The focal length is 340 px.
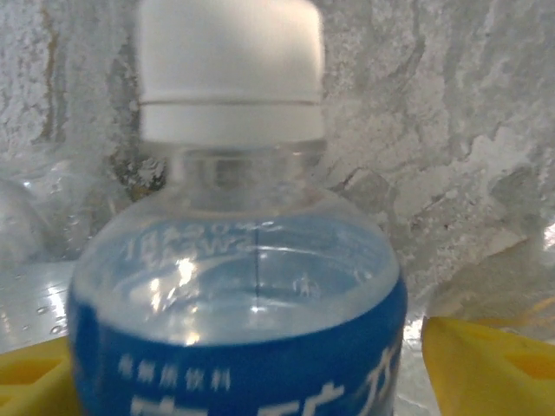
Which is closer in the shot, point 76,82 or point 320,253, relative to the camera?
point 320,253

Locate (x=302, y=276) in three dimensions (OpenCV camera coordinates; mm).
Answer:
(5, 14, 68)

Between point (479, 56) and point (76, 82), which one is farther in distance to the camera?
point (76, 82)

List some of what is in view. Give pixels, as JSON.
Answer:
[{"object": "clear blue-labelled bottle", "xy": [233, 286]}]

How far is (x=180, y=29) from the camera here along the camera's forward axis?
0.261 feet

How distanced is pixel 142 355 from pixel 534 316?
92 millimetres

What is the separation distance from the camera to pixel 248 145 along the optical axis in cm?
8.2

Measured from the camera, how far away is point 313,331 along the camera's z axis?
0.197 feet

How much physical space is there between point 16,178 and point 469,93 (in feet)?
0.499

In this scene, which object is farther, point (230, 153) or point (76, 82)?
point (76, 82)

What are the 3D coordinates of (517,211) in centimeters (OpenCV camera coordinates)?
(5.6, 0.1, 7.9)

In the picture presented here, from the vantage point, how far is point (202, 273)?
2.57 inches

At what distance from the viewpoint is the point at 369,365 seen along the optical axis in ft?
0.209

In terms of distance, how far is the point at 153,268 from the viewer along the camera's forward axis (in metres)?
0.066

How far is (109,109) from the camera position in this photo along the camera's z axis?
0.346ft

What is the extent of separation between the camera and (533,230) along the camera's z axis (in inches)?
3.12

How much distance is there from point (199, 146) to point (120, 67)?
4.2 cm

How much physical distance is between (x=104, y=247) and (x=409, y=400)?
0.097 meters
